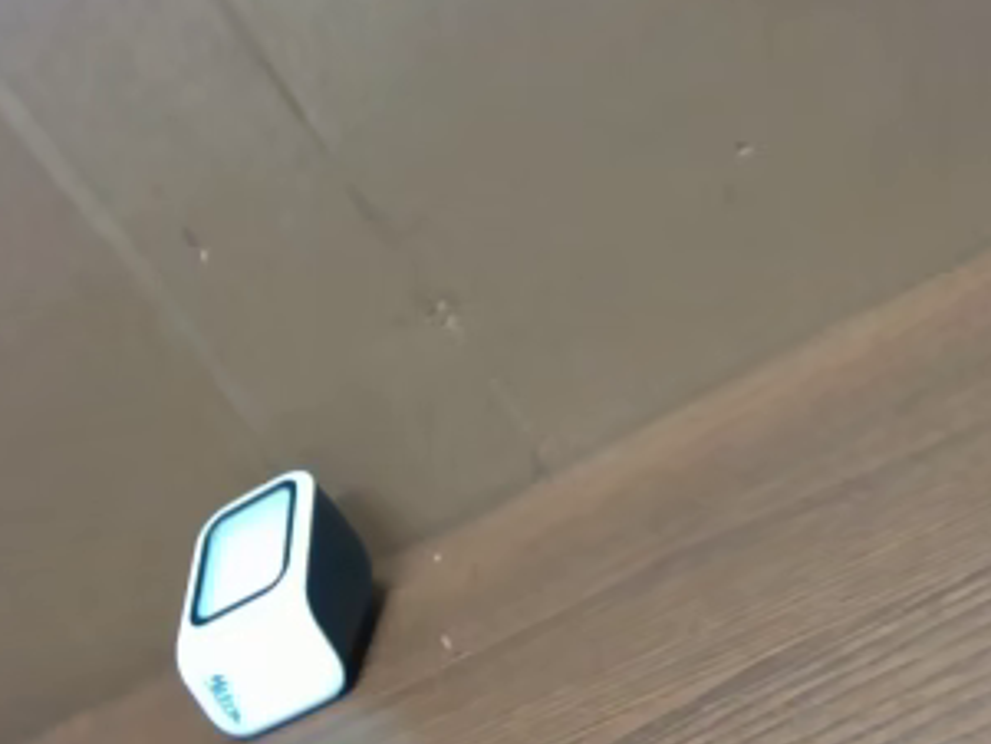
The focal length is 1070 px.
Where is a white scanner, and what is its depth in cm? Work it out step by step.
Pixel: (271, 607)
Opposite edges: (177, 653), (368, 558)
Apparent size = sqrt((368 - 177)^2 + (653 - 558)^2) = 213 px
Physical size: about 11.8 cm
Depth = focal length * physical size / apparent size = 1070 * 11.8 / 213 = 59.3 cm
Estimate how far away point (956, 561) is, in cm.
39.2
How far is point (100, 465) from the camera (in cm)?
69.7
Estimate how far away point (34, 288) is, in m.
0.641
